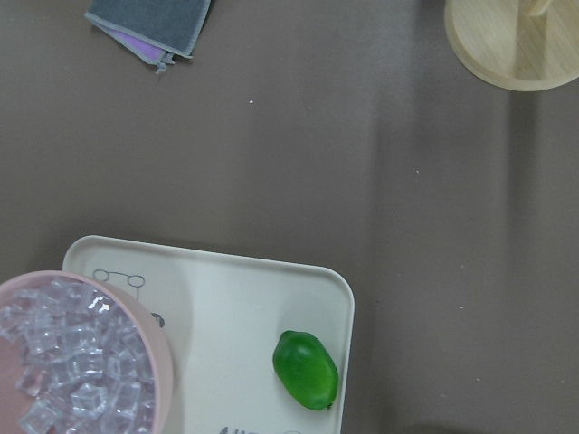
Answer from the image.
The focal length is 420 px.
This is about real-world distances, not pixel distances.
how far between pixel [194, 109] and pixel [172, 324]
8.9 inches
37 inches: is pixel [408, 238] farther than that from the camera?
No
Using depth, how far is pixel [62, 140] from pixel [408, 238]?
15.4 inches
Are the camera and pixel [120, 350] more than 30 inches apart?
No
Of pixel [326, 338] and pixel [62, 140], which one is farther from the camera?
Pixel [62, 140]
